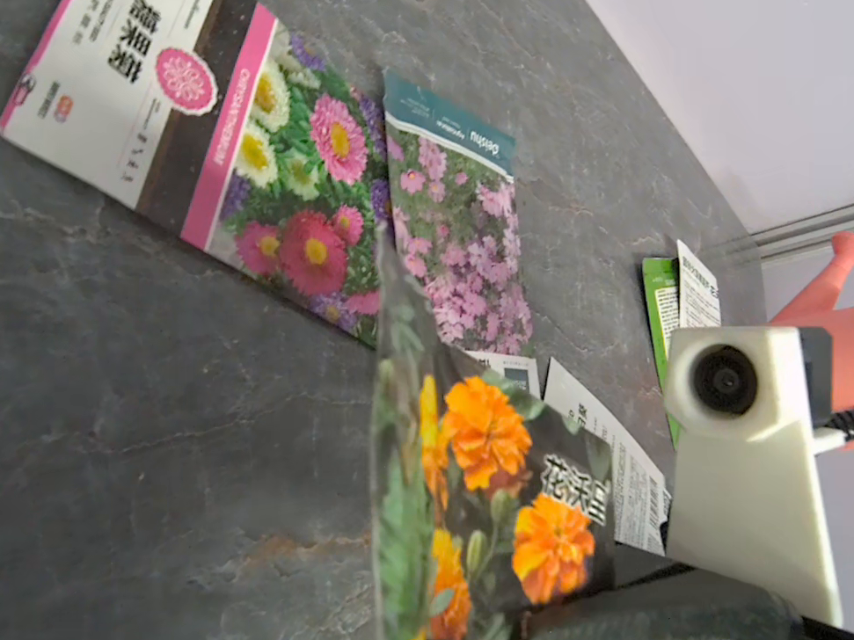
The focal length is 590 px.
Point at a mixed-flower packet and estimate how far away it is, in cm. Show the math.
Location: (172, 96)
Edges: (61, 1), (388, 189)
Size in the image = sqrt((388 - 61)^2 + (189 - 1)^2) = 377 px
Real size: about 14.5 cm
Depth = focal length * real size / size in the image = 590 * 14.5 / 377 = 22.7 cm
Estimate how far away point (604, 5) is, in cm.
53.8
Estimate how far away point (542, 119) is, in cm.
42.0
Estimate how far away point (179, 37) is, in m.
0.223
